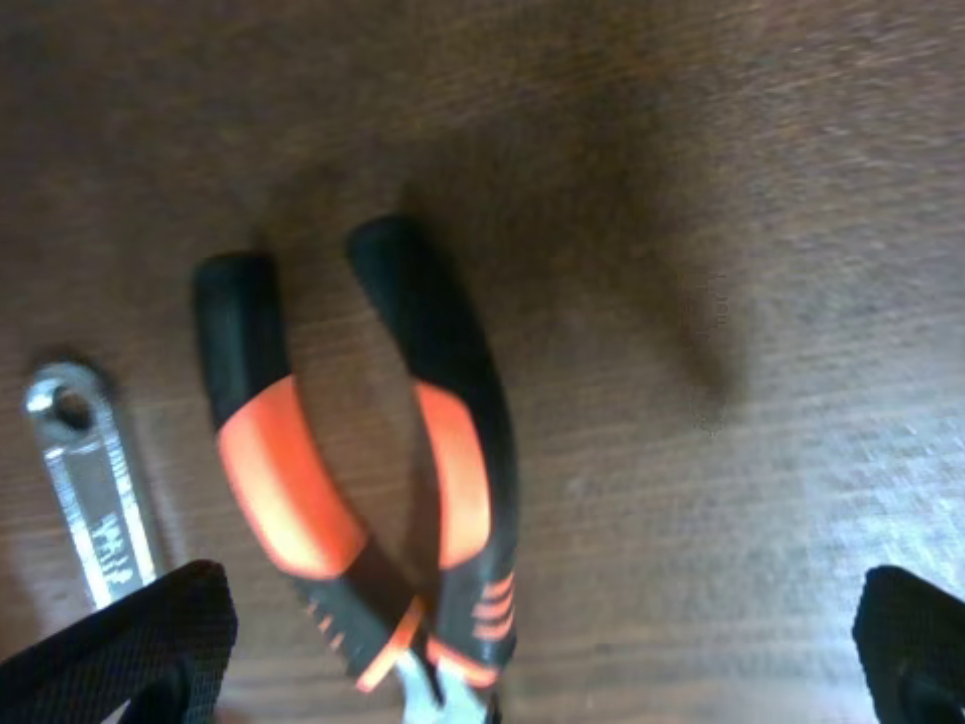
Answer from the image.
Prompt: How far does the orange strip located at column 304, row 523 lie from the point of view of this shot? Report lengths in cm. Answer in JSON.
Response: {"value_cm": 12.3}

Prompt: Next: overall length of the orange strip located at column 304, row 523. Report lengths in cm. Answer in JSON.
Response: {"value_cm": 3.7}

